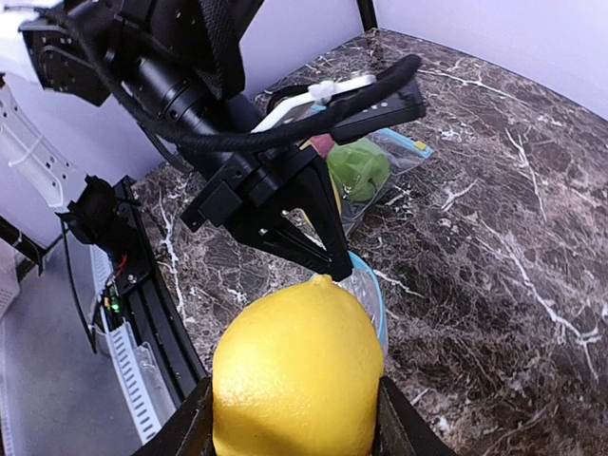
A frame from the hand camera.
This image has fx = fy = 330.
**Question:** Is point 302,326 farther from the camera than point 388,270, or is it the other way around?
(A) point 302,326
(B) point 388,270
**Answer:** B

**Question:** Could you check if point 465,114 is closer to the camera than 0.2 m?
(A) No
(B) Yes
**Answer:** A

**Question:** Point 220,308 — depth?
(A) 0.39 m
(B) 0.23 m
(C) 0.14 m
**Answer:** A

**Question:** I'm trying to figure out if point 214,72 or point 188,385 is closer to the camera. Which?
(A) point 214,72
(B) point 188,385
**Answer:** A

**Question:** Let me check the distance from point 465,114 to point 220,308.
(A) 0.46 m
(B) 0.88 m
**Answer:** A

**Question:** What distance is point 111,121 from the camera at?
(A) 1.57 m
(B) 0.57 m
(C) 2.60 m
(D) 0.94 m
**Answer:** B

